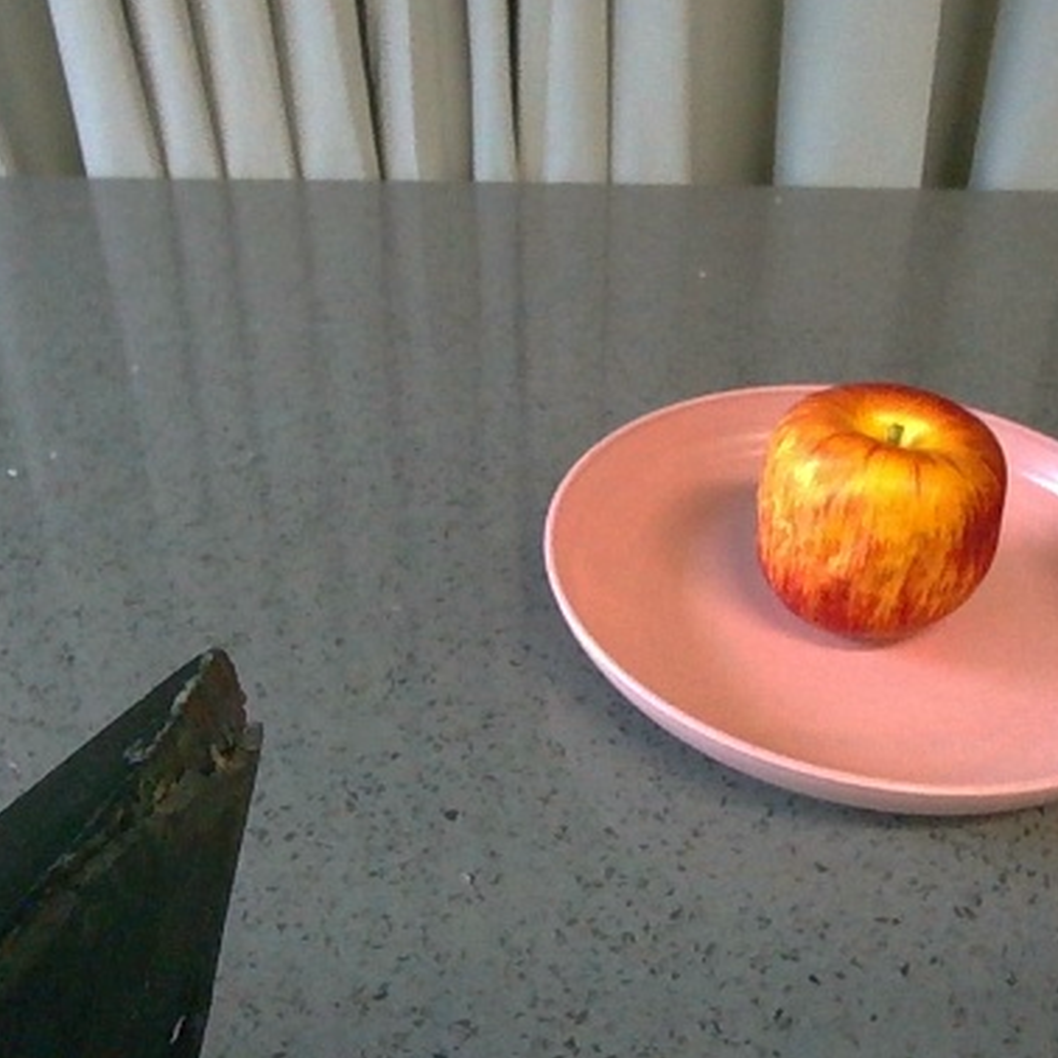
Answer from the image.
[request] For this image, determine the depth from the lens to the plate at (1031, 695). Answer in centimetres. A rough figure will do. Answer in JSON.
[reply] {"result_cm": 31}
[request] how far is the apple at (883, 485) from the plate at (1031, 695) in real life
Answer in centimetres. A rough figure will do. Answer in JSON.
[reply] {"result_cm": 8}
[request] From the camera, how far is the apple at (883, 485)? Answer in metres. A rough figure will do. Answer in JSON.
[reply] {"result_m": 0.29}
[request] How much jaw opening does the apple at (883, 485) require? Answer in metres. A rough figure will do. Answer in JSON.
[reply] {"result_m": 0.06}
